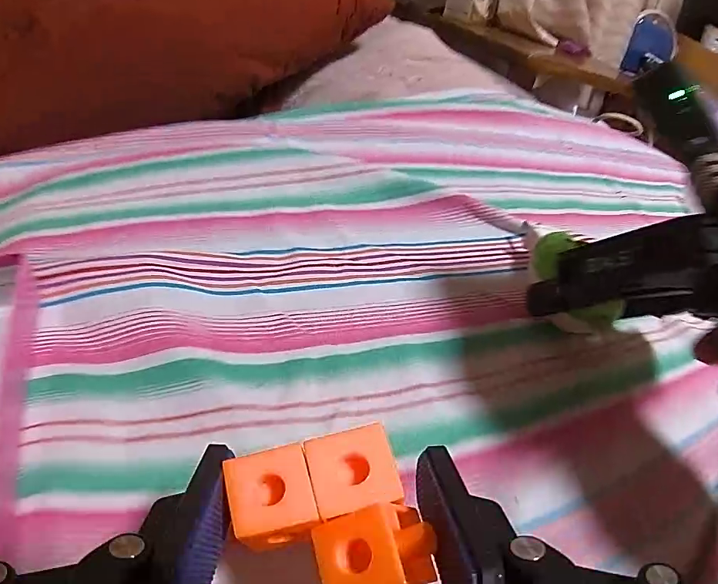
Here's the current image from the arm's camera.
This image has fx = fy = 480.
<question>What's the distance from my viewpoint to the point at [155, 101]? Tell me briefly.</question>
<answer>Close to 0.404 m.</answer>
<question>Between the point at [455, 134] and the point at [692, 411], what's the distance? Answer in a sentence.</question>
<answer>That's roughly 0.325 m.</answer>
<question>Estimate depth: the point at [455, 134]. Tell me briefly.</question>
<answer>0.440 m.</answer>
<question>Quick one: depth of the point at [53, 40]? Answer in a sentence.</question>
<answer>It's roughly 0.348 m from the lens.</answer>
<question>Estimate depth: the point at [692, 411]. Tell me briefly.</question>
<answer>Roughly 0.223 m from the viewpoint.</answer>
